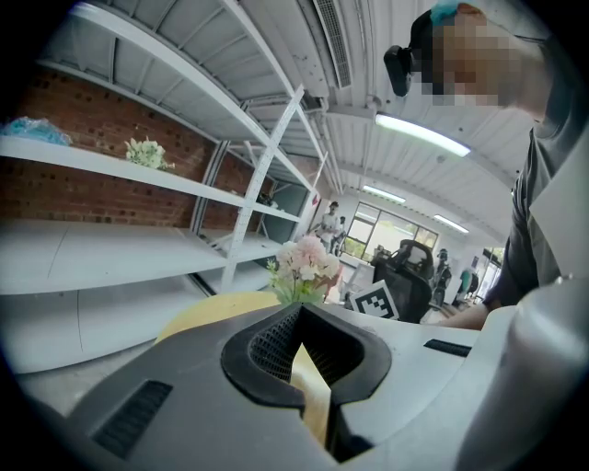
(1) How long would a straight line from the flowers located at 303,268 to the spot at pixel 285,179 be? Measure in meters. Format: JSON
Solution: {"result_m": 1.74}
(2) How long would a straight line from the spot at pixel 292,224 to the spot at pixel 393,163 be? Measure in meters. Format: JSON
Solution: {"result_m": 2.65}
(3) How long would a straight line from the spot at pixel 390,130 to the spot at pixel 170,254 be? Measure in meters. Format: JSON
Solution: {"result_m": 3.04}
